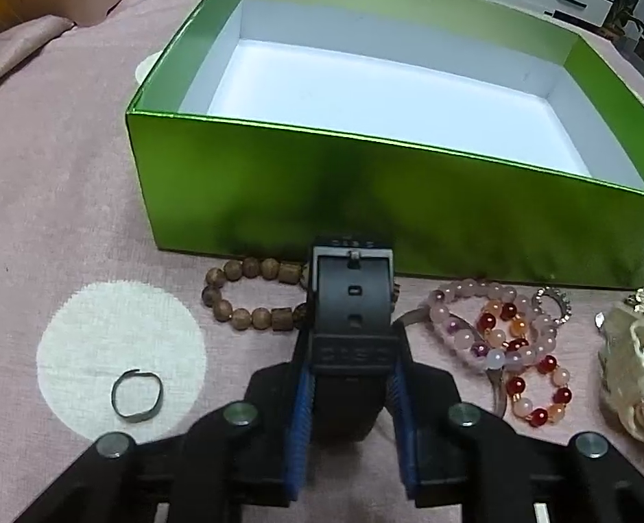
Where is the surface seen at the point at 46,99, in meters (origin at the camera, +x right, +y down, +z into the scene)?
(-0.191, -0.105, 0.227)

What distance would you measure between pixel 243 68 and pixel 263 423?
0.253m

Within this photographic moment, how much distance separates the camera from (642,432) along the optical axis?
0.141m

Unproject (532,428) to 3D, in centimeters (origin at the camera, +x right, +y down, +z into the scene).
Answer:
(8.8, 7.3, 15.3)

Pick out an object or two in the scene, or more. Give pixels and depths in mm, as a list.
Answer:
- black watch (351, 312): 98 mm

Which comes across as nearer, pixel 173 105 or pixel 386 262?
pixel 386 262

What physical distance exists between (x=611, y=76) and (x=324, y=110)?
8.35 inches

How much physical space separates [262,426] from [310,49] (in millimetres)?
290

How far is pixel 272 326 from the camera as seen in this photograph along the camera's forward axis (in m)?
0.167

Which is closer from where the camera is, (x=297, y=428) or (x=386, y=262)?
(x=297, y=428)

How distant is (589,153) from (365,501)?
281 mm

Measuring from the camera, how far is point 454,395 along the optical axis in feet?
0.284

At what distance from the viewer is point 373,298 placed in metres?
0.099

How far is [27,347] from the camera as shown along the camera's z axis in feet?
0.462

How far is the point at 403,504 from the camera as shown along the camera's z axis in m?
0.132

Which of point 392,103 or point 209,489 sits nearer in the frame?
point 209,489

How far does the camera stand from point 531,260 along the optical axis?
6.99 inches

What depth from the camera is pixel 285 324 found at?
163 millimetres
